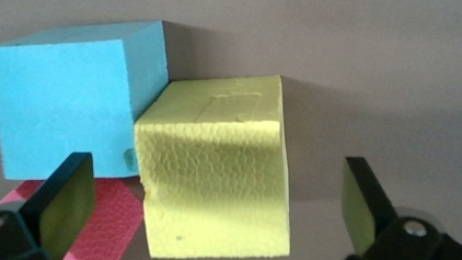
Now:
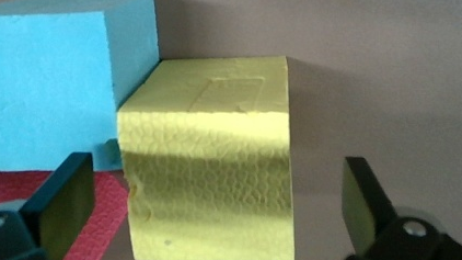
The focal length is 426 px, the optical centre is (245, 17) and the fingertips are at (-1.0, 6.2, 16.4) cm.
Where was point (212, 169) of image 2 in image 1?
[216, 172]
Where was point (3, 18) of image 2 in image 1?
[38, 46]
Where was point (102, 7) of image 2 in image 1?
[120, 35]
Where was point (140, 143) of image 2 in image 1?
[154, 151]
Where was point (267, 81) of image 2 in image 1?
[263, 96]
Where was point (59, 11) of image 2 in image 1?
[85, 40]
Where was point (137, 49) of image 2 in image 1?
[149, 72]
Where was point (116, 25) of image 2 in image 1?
[132, 51]
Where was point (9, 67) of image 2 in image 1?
[42, 89]
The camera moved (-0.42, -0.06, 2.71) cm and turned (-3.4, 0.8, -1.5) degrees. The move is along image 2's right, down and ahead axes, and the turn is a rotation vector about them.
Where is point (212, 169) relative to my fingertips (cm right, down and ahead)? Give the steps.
Same point in image 1: (216, 172)
Lens distortion: small
Corrected for the turn = (216, 172) rotated by (3.4, -0.8, 1.5) degrees = (207, 143)
Disparity in y = 143 - 169 = -26 px
Pixels from centre = 143 - 17 = 126 px
Depth = (focal length · move down - pixels from centre · move ahead) / disparity = (426 · (-0.06) - 126 · 2.71) / (-26) = (-25.56 - 341.46) / (-26) = -367.02 / (-26) = 14.1 cm
Right of the camera = (x - centre x) · depth / focal length = (212 - 245) · 14.1 / 426 = -1.1 cm
Down from the camera = (y - centre y) · depth / focal length = (169 - 17) · 14.1 / 426 = 5.0 cm
From the fingertips = (right, down, depth) - fingertips = (-1.1, 5.0, 14.1) - (-1.0, 6.2, 16.4) = (-0.1, -1.2, -2.3) cm
Is that point where the fingertips would close? maybe
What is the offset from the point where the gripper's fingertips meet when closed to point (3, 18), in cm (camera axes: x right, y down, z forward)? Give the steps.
Same point in image 1: (38, 46)
Lens distortion: small
Corrected for the turn = (38, 46) rotated by (3.4, -0.8, 1.5) degrees = (31, 15)
Disparity in x = 31 - 3 = 28 px
Pixels from centre = 31 - 245 = -214 px
Depth = (focal length · move right - pixels from centre · move ahead) / disparity = (426 · (-0.42) - (-214) · 2.71) / 28 = (-178.92 - (-579.94)) / 28 = 401.02 / 28 = 14.3 cm
Right of the camera = (x - centre x) · depth / focal length = (3 - 245) · 14.3 / 426 = -8.1 cm
Down from the camera = (y - centre y) · depth / focal length = (18 - 17) · 14.3 / 426 = 0.0 cm
From the fingertips = (right, down, depth) - fingertips = (-8.1, 0.0, 14.3) - (-1.0, 6.2, 16.4) = (-7.1, -6.2, -2.1) cm
Is that point where the fingertips would close? no
